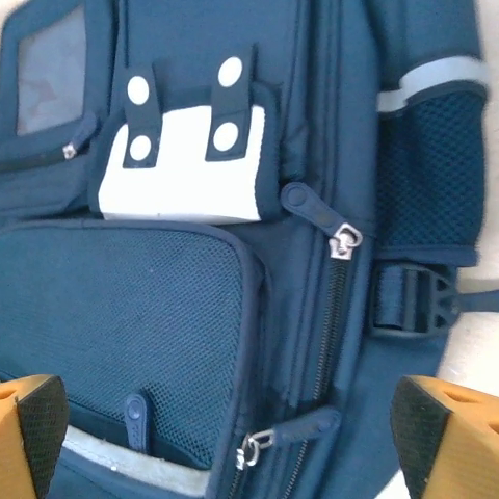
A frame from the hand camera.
Along the approach direction, how far is the zip at 67,151 past the fingertips (centimeters)? -> 18.2 cm
From the gripper's perspective, how far above or below its aim is the zip at 67,151 (centimeters)? -> Up by 1.7 cm
Depth to the backpack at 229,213, please. (in centimeters) -> 17.9 cm
